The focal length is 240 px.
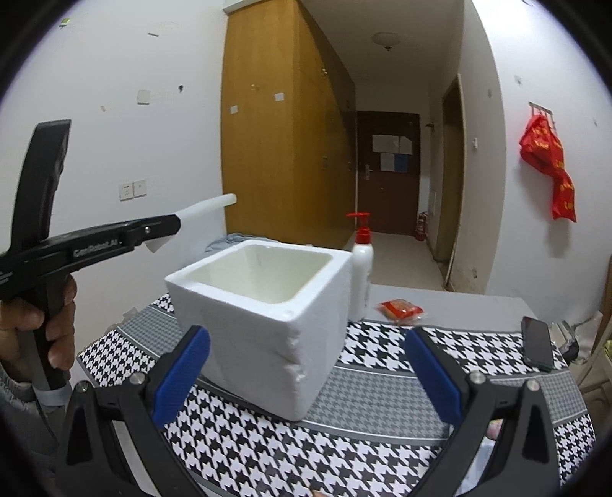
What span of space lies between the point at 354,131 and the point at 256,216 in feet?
8.477

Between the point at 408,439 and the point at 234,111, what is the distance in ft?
6.040

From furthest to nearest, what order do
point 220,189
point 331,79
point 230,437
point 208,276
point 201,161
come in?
point 331,79, point 220,189, point 201,161, point 208,276, point 230,437

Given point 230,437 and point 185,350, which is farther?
point 230,437

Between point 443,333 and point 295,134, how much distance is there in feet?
4.546

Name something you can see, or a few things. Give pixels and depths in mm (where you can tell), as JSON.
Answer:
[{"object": "white pump bottle", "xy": [362, 268], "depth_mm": 386}, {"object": "black-and-white houndstooth cloth", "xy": [383, 344], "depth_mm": 364}, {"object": "dark phone", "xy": [537, 342]}, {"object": "red packet", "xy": [400, 309], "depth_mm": 418}]

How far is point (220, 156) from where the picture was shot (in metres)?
1.529

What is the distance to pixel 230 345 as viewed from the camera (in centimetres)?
21.9

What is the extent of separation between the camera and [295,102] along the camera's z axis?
1.253m

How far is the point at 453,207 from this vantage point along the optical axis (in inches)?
89.90

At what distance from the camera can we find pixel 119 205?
0.870m

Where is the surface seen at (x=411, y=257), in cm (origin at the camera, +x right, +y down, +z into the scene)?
(132.5, -3.2, 276.5)

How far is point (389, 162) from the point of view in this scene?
3363mm

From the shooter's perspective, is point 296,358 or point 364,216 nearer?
point 296,358

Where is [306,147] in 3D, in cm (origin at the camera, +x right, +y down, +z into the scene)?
(-0.3, -80.0, 153.2)

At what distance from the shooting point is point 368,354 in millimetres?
345

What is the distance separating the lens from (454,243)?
1811mm

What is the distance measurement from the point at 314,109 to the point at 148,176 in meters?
1.311
